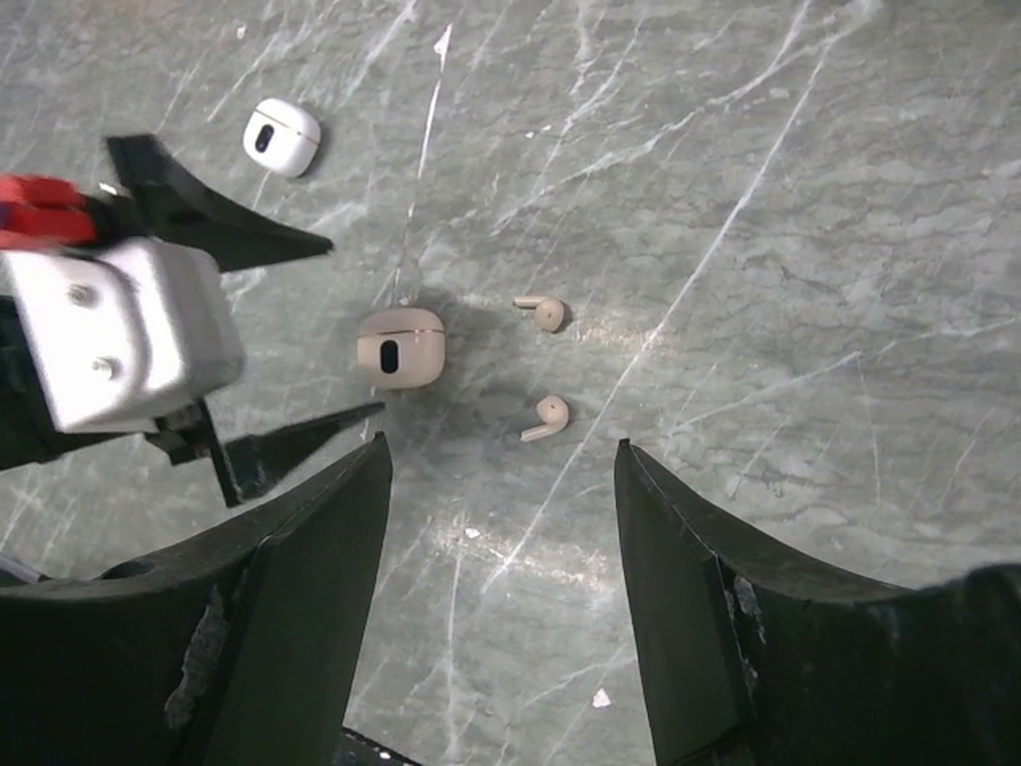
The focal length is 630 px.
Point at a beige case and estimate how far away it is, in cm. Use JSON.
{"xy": [402, 342], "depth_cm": 35.1}
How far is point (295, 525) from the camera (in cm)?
9.2
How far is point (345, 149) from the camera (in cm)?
40.7
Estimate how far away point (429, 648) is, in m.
0.352
